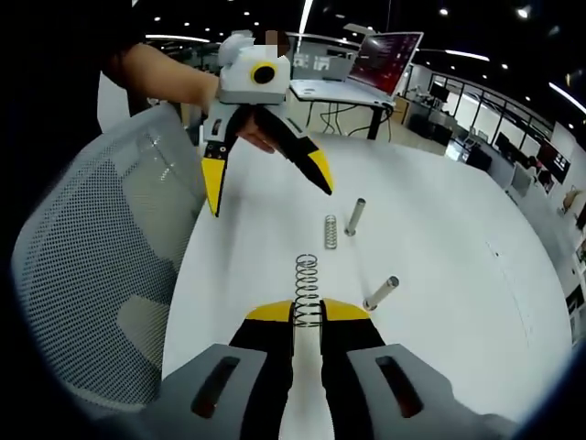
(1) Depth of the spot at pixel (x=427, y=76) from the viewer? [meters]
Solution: It's about 3.727 meters away.
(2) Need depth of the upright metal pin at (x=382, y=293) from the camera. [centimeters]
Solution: 16.8 centimeters, roughly.
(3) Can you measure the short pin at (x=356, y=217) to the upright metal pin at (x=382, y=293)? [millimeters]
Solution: Estimated: 112 millimeters.
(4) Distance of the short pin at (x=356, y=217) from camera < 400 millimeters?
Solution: Yes.
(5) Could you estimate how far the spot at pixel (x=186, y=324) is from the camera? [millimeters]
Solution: 153 millimeters.
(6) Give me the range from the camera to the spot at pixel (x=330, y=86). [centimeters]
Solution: Approximately 50.2 centimeters.
